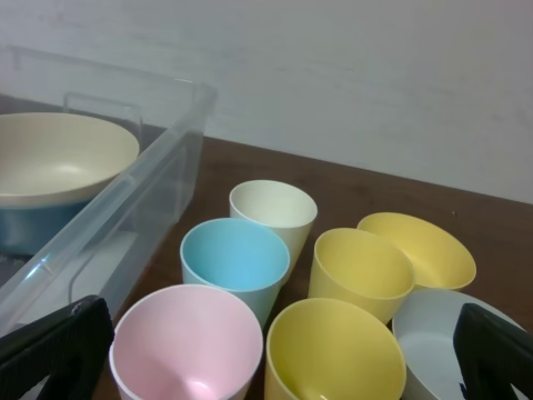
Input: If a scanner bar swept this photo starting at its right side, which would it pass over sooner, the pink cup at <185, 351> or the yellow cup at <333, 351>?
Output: The yellow cup
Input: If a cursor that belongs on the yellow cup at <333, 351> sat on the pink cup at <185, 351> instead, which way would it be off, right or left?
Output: Left
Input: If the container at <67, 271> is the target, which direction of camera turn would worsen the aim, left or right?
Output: Right
